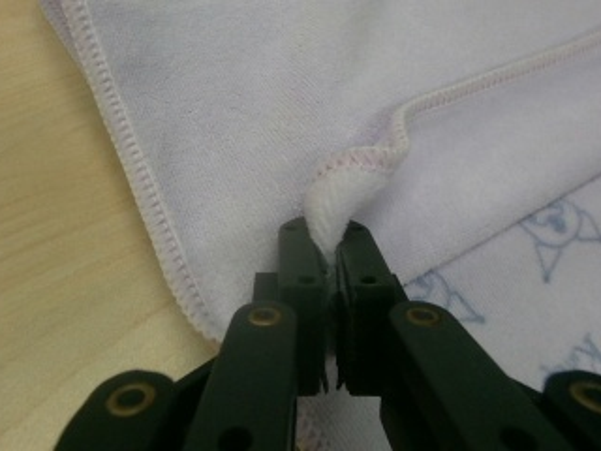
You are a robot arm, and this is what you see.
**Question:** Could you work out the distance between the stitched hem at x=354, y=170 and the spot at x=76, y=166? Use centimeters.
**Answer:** 8.1 centimeters

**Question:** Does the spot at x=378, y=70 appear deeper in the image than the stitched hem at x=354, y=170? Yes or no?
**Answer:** Yes

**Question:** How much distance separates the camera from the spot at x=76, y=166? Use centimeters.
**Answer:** 11.8 centimeters

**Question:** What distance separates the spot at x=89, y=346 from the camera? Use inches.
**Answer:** 3.9 inches

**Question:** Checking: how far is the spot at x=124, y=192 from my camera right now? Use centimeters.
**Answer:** 10.6 centimeters

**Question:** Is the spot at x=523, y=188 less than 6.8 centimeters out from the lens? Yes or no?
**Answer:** No

